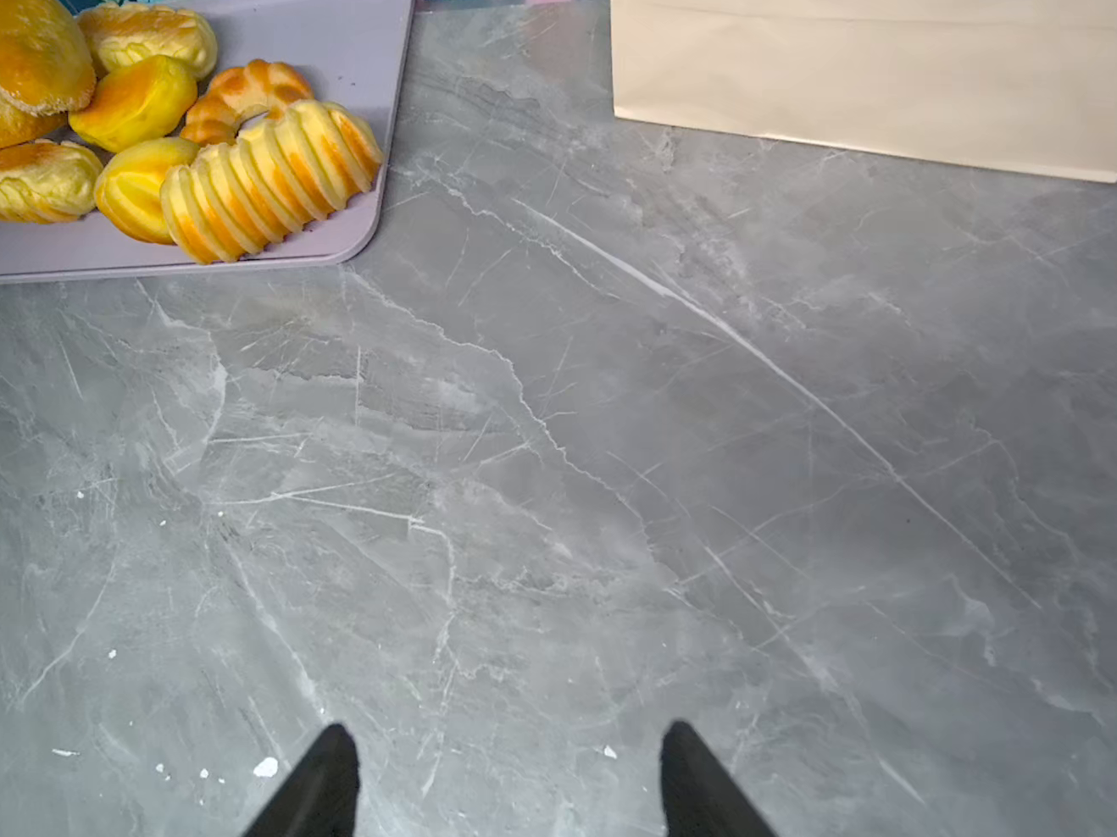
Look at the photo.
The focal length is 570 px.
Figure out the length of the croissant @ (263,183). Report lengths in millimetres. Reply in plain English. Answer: My estimate is 146 mm.
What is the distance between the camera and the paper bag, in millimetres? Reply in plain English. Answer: 269 mm or so.
